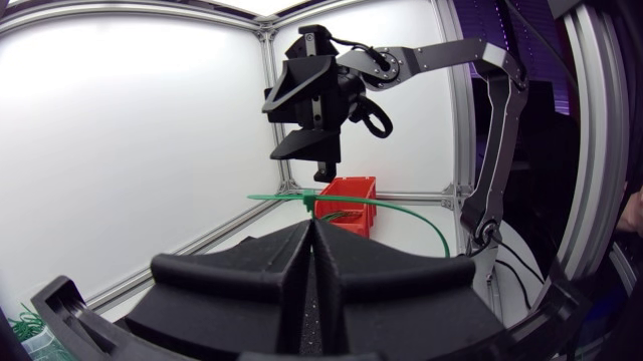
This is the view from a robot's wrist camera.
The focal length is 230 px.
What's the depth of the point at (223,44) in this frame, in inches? I'd say 28.5 inches.
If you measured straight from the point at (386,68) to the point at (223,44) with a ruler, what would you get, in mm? 709 millimeters or so.
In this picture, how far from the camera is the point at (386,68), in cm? Maybe 25.9 centimeters.
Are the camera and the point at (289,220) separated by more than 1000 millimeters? Nope
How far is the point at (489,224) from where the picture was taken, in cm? Around 29.0 centimeters.
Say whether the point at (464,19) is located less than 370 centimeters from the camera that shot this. Yep
